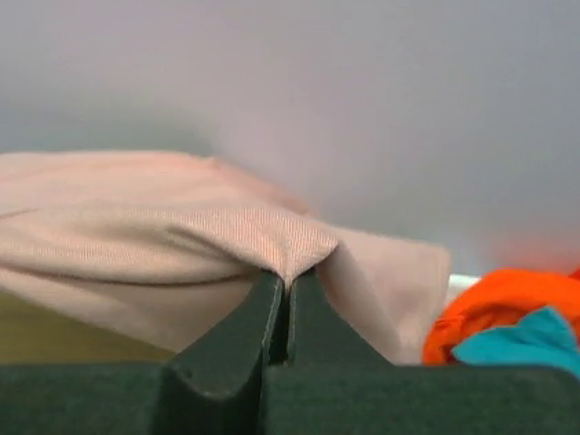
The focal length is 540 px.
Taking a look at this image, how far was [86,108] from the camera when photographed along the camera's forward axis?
643 millimetres

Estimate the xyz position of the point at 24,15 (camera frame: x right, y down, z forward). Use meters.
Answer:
(-0.281, -0.213, 0.571)

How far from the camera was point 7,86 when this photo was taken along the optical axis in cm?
64.5

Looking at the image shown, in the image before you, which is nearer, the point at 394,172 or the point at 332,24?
the point at 332,24

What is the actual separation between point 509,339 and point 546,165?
214 mm

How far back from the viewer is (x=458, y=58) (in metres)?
0.501

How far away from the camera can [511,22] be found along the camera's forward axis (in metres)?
0.466

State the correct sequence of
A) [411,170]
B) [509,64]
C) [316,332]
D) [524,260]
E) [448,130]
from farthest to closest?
[524,260]
[411,170]
[448,130]
[509,64]
[316,332]

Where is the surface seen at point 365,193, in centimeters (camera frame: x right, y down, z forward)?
(9.1, -2.9, 64.6)

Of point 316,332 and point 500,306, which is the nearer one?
point 316,332

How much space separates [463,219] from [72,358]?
54.4 centimetres

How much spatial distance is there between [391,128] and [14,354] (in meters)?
0.588

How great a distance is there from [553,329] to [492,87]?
299 mm

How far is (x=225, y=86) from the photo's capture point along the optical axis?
58.1cm

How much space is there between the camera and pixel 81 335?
77.1 centimetres

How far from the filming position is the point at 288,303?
11.3cm

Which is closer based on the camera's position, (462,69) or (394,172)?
(462,69)

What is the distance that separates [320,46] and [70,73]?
0.290 meters

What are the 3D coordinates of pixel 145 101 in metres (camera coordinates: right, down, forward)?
(-0.164, -0.133, 0.618)

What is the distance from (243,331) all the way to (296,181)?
1.854ft

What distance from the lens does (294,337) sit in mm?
92

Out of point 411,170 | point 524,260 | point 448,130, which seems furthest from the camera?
point 524,260

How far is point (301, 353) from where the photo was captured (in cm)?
8.4
